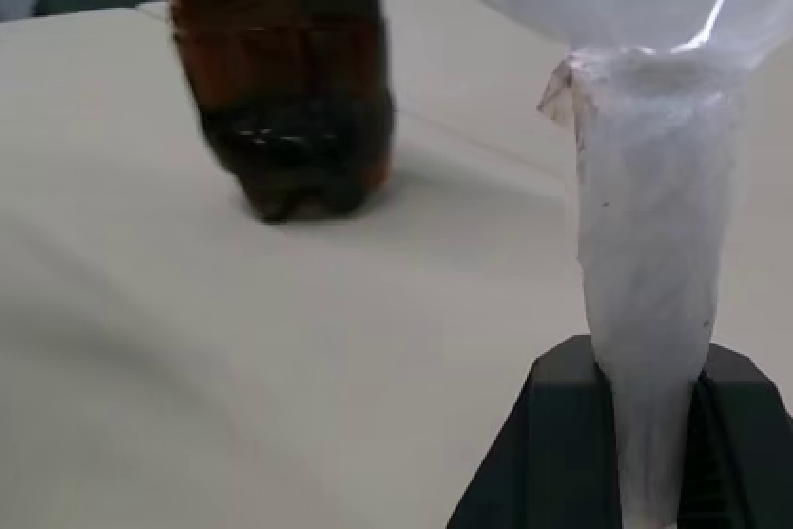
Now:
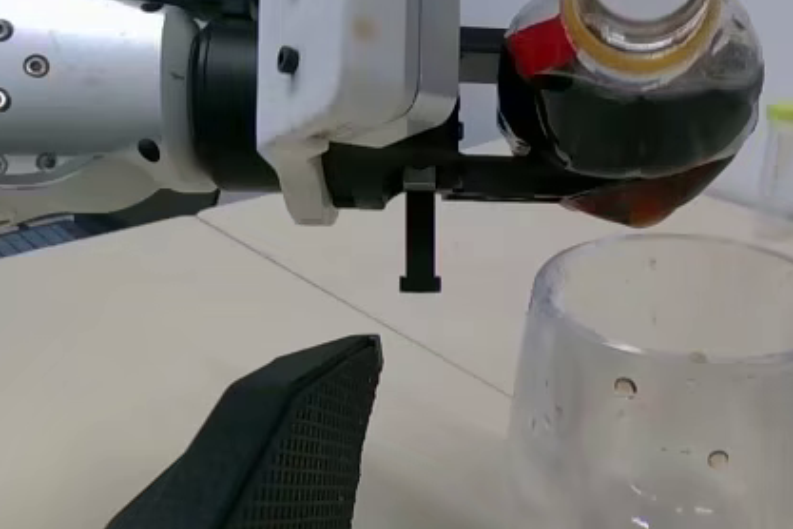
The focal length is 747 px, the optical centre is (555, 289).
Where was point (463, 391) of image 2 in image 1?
[442, 151]
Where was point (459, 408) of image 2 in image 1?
[436, 165]
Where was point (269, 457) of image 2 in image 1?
on the gripper
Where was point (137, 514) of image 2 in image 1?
on the gripper
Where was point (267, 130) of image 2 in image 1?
out of view
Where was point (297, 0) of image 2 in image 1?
out of view
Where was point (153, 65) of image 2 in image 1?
out of view
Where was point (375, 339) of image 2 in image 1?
on the gripper
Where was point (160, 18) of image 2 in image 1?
out of view
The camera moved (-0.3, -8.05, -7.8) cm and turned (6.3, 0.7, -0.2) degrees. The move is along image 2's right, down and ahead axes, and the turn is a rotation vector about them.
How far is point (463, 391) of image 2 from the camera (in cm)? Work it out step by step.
In image 1: (442, 151)
Lens distortion: small
Without the rotation = (442, 151) rotated by (-6.3, -0.7, 0.2) degrees = (435, 234)
Parallax in y = 234 - 391 = -157 px
Pixels from centre = 234 - 289 = -55 px
Depth = (focal length * move down - pixels from centre * move ahead) / parallax = (747 * (-8.05) - (-55) * (-7.8)) / (-157) = (-6013.35 - 429) / (-157) = -6442.35 / (-157) = 41.0 cm
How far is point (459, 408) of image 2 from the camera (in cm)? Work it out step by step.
In image 1: (436, 165)
Lens distortion: small
Without the rotation = (436, 165) rotated by (-6.3, -0.7, 0.2) degrees = (428, 248)
Parallax in y = 248 - 408 = -160 px
Pixels from centre = 248 - 289 = -41 px
Depth = (focal length * move down - pixels from centre * move ahead) / parallax = (747 * (-8.05) - (-41) * (-7.8)) / (-160) = (-6013.35 - 319.8) / (-160) = -6333.15 / (-160) = 39.6 cm
